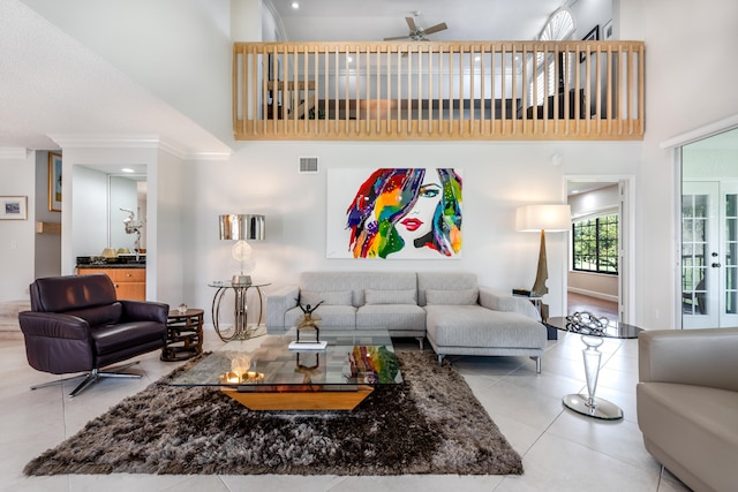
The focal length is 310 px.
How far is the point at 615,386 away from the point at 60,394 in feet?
14.1

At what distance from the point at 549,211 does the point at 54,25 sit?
4.39 meters

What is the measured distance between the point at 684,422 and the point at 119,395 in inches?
132

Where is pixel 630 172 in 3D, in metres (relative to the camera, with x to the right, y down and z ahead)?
(3.44, -0.97, 4.12)

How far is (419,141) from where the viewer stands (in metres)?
4.17

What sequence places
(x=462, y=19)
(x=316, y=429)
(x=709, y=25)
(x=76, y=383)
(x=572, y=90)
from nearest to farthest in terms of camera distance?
1. (x=316, y=429)
2. (x=76, y=383)
3. (x=709, y=25)
4. (x=572, y=90)
5. (x=462, y=19)

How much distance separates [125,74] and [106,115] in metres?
0.99

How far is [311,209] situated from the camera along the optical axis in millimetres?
4230

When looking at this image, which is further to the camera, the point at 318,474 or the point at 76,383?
the point at 76,383

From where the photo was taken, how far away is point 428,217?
4.14 metres

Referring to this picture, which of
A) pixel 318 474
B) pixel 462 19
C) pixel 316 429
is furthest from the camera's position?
pixel 462 19

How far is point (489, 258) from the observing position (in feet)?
13.8

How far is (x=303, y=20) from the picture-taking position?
18.0ft

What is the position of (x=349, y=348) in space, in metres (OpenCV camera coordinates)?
(-0.14, 0.77, 2.35)

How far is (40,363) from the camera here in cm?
240

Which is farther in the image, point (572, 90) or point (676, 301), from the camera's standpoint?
point (572, 90)

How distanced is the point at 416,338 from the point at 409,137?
8.32 ft

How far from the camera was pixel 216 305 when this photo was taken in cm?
426

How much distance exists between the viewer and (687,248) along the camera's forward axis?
140 inches

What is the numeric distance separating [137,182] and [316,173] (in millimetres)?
2572

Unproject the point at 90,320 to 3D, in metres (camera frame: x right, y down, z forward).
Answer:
(-2.41, 0.65, 2.71)

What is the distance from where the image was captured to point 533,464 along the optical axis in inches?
62.7
